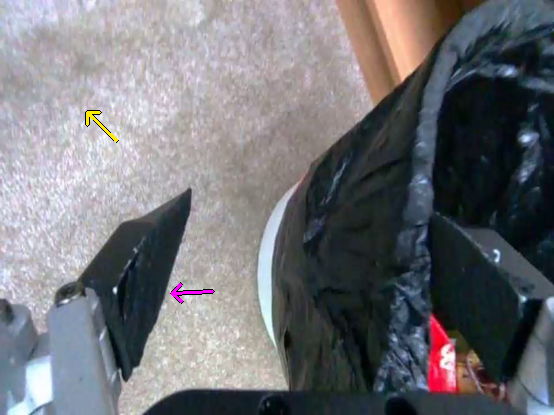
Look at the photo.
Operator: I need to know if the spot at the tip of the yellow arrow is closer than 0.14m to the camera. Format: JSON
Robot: {"value": false}
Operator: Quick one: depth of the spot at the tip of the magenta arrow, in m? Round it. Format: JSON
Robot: {"value_m": 0.32}
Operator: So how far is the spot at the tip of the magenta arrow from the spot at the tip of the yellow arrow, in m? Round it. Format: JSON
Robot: {"value_m": 0.17}
